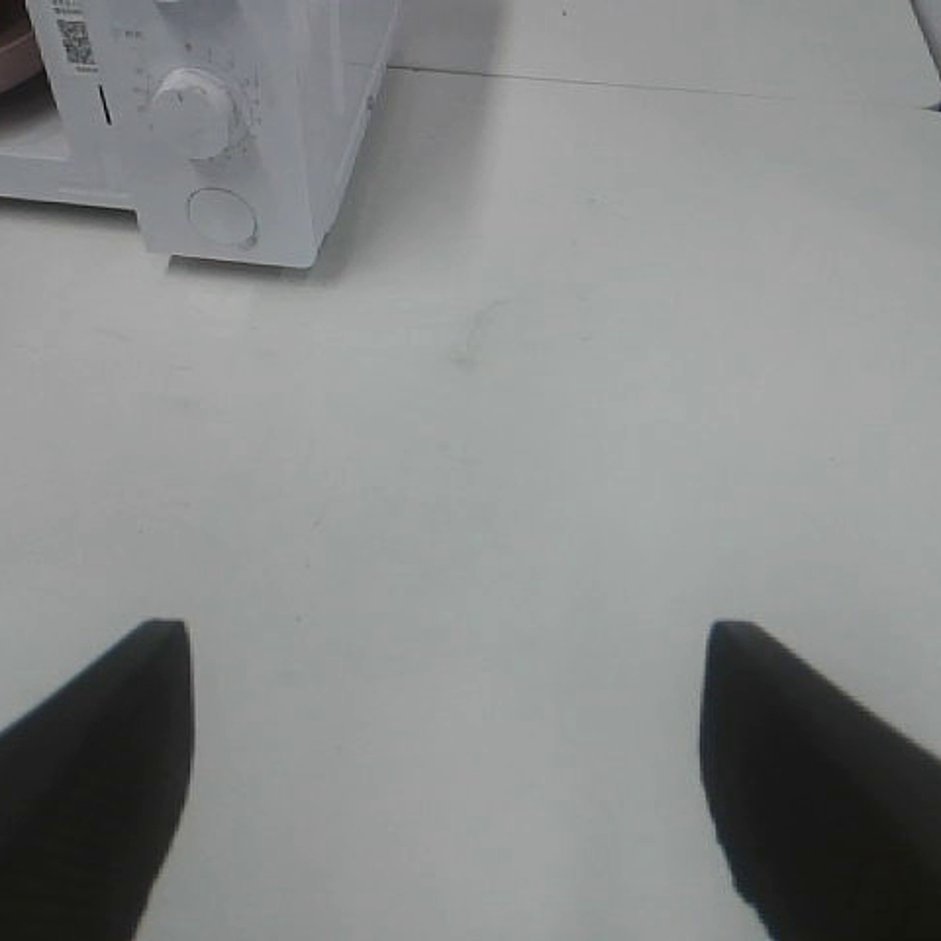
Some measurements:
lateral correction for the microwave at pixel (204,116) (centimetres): left: 10.3
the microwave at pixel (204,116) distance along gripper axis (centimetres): 36.5
